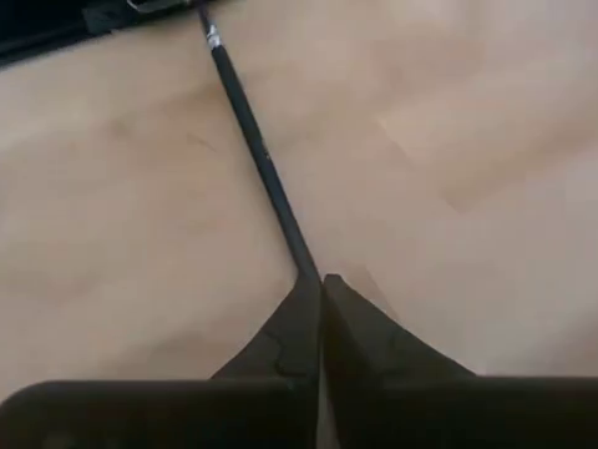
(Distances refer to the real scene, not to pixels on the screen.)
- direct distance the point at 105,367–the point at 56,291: 1.4 inches
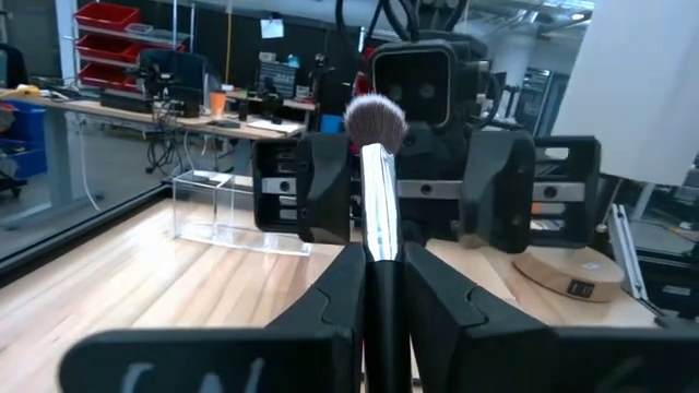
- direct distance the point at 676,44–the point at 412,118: 14.0 inches
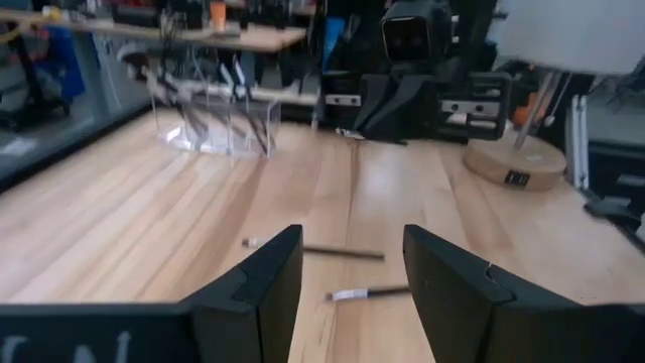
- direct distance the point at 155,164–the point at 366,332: 14.1 inches
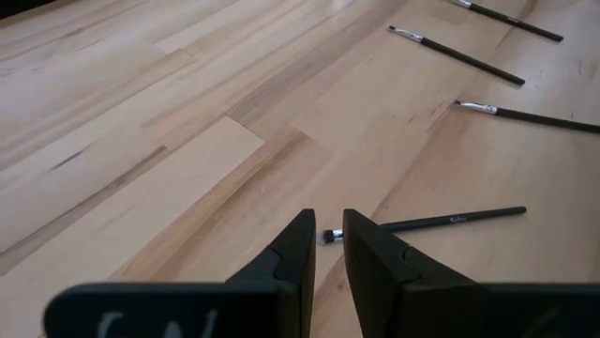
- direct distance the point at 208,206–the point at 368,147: 4.8 inches
